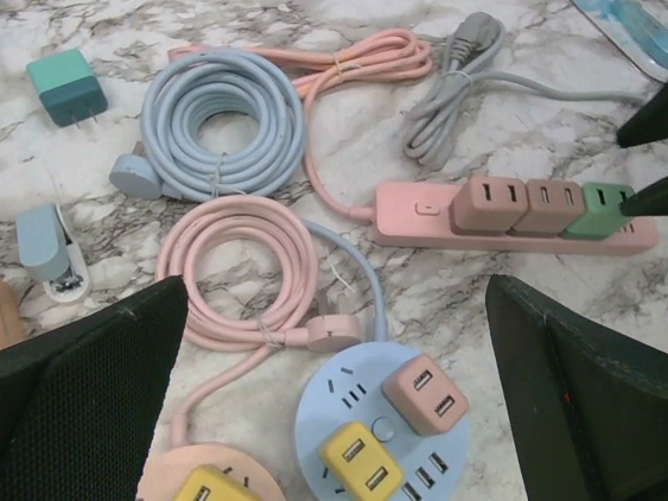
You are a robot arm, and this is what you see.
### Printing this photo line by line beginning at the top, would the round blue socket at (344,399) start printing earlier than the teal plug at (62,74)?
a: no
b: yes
a

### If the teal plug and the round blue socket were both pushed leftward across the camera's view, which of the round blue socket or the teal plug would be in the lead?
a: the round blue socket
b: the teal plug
b

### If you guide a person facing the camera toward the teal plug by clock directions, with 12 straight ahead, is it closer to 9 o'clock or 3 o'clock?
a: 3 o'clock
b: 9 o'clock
a

